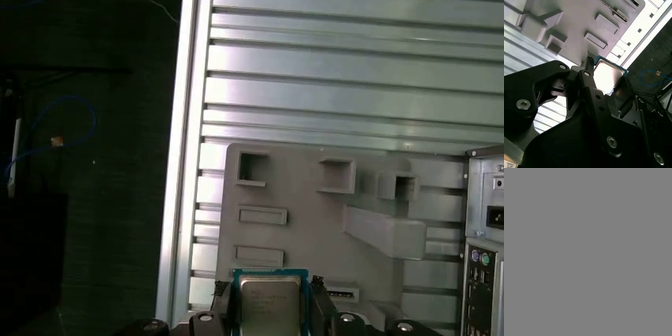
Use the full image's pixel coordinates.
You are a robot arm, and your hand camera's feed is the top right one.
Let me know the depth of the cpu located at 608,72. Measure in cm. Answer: 14 cm
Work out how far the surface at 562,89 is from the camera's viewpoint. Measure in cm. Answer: 11 cm
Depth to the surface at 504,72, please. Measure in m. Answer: 0.41 m
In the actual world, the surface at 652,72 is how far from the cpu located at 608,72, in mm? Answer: 1330 mm
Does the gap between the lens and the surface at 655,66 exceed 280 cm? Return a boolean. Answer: false
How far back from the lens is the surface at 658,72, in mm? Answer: 1314 mm
